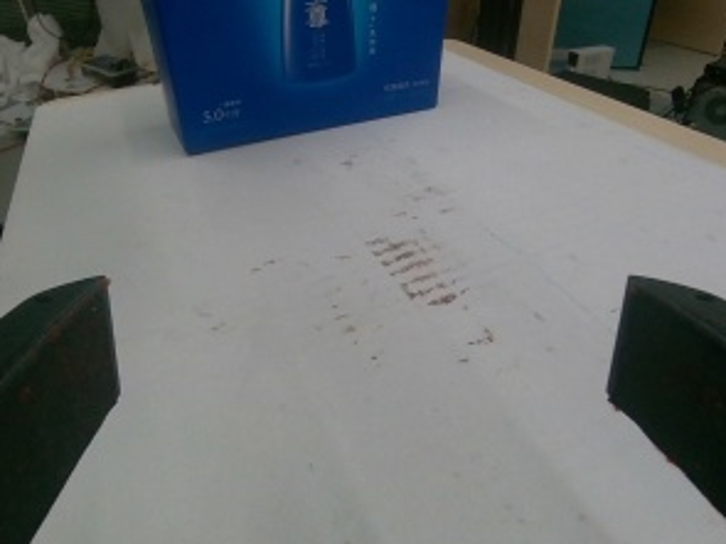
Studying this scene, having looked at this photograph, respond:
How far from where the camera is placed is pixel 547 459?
223mm

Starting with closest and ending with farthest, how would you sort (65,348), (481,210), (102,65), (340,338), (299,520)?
1. (65,348)
2. (299,520)
3. (340,338)
4. (481,210)
5. (102,65)

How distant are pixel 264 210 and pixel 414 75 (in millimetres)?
230

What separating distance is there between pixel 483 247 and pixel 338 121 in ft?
0.772

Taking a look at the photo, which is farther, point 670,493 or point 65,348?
point 670,493

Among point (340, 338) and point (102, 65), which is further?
point (102, 65)

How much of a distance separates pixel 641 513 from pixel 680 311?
153 millimetres

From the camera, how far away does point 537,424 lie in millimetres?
237

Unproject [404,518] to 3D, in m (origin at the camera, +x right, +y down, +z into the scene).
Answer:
(0.015, 0.092, 0.204)

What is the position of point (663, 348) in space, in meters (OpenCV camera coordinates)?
(0.047, 0.012, 0.090)

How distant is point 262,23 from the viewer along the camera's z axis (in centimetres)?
43.9

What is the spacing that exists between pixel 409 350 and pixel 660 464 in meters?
0.113

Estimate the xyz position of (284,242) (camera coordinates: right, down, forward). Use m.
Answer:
(-0.054, -0.020, 0.357)

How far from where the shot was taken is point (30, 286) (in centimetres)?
33.2

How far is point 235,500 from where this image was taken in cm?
20.9

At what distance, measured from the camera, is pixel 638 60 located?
2887 millimetres

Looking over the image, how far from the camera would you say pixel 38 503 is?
0.219 ft

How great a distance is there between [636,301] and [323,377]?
0.185 metres

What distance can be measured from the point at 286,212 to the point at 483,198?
14.3 centimetres

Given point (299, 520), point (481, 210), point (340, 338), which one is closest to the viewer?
point (299, 520)

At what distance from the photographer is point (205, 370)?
26.7 centimetres

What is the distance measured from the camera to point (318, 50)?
472 mm
